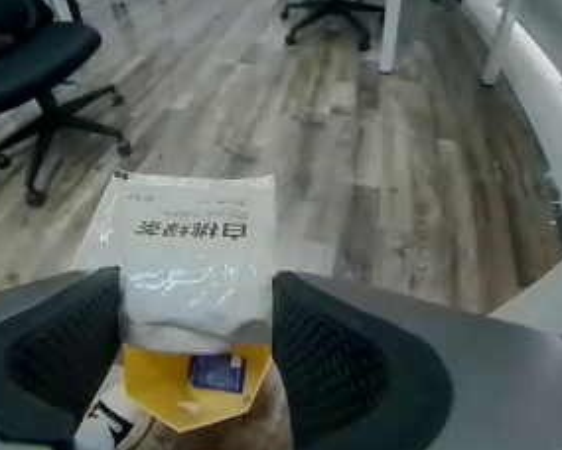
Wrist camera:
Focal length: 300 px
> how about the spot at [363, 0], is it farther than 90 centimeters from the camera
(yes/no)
yes
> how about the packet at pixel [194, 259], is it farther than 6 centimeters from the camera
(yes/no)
yes
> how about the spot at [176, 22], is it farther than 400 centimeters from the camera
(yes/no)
no
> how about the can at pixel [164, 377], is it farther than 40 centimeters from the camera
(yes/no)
yes
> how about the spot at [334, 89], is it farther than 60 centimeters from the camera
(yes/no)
yes
